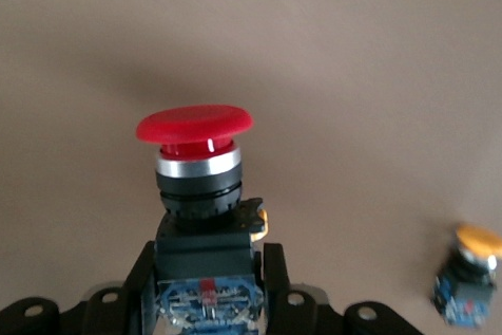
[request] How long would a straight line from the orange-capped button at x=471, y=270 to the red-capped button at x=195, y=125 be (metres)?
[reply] 0.312
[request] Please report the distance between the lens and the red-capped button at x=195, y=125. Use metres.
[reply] 0.134
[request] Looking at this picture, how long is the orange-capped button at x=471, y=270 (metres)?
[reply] 0.087
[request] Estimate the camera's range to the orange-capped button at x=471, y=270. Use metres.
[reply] 0.335
